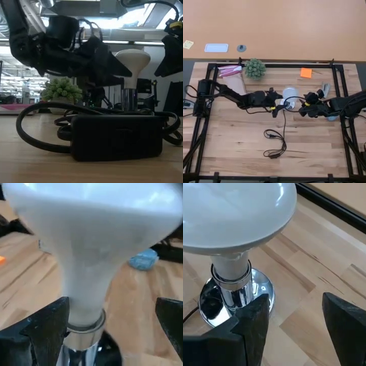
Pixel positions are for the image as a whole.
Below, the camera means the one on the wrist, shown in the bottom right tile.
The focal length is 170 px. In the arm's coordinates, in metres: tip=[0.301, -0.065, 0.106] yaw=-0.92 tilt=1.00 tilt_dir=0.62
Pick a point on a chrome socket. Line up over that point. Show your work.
Chrome socket: pixel (236, 301)
Where the gripper would land: (285, 346)
Gap right in the picture ~ -0.058 m
Gap up in the picture ~ 0.036 m
Picture right, in the arm's axes = (cos(yaw), sin(yaw)) = (cos(-0.92), sin(-0.92)) = (0.606, -0.796)
Picture up, in the arm's axes = (-sin(yaw), cos(yaw)) = (0.796, 0.606)
Move = gap right * picture right + gap up * picture up = -0.058 * (0.606, -0.796) + 0.036 * (0.796, 0.606) = (-0.006, 0.068) m
Target = tip + move = (0.301, -0.065) + (-0.006, 0.068) = (0.295, 0.003) m
Distance to move = sqrt((-0.006)**2 + 0.068**2) = 0.068 m
Lined up to begin with (within 0.02 m)? 0.068 >= 0.02, so no
